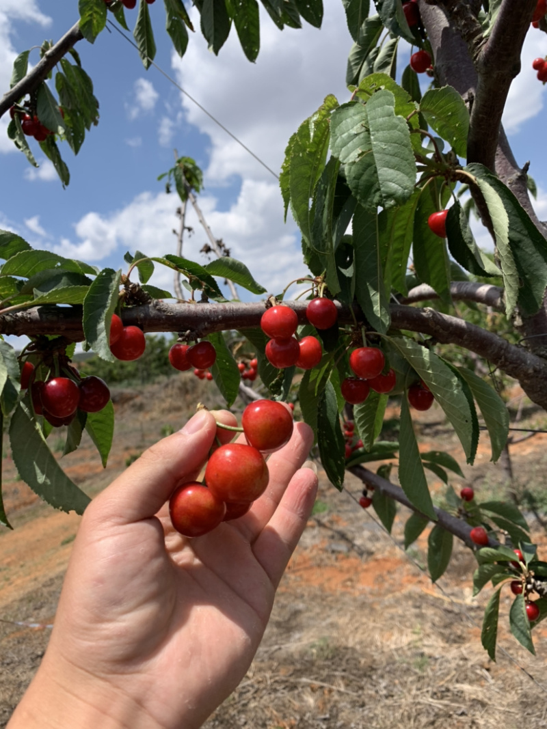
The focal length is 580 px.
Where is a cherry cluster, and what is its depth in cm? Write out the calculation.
Position in the image: (232, 472)
Edges: (181, 533), (286, 406)
Apparent size = √((286 - 181)² + (533 - 406)²) = 165 px
Physical size ≈ 5.9 cm
Depth = focal length × physical size / apparent size = 580 × 5.9 / 165 = 20.7 cm
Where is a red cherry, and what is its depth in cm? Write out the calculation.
Position in the image: (236, 473)
Edges: (205, 469), (269, 477)
Apparent size = √((269 - 205)² + (477 - 469)²) = 64 px
Physical size ≈ 2.3 cm
Depth = focal length × physical size / apparent size = 580 × 2.3 / 64 = 20.8 cm
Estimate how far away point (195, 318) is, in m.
0.224
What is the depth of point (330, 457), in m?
0.255
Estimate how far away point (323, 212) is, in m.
0.204
